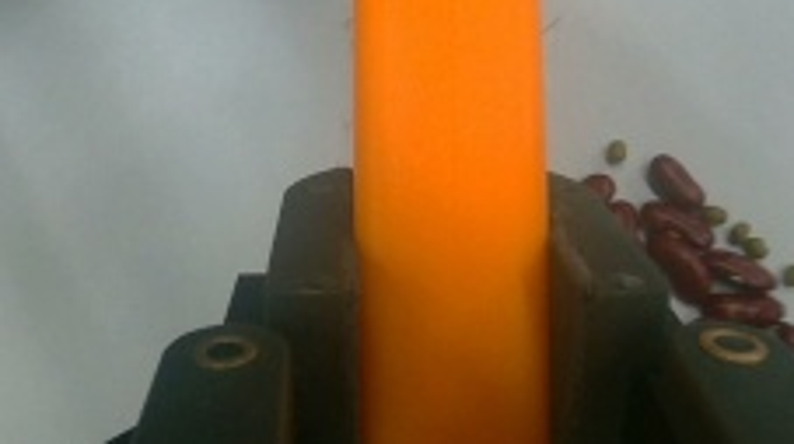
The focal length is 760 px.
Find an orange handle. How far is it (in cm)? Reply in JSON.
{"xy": [452, 173], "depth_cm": 7.1}
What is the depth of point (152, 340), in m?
0.181
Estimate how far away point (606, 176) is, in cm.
17.6
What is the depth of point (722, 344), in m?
0.068
